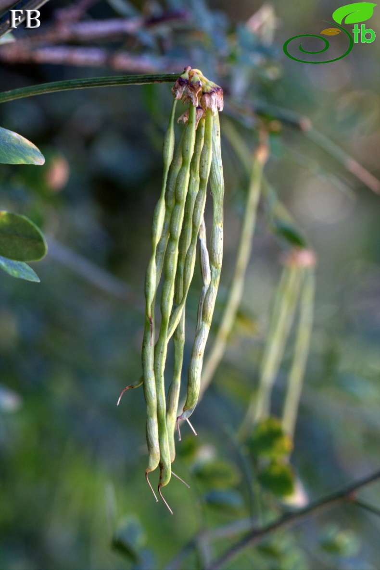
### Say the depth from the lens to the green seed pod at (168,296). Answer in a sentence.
It's 14.5 cm away.

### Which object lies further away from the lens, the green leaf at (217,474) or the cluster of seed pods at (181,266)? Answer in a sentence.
It would be the green leaf.

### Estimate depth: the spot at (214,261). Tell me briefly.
Maybe 14.7 cm.

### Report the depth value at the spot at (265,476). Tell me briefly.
Approximately 21.5 cm.

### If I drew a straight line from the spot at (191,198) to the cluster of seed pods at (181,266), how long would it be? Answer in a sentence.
The distance is about 1.3 cm.

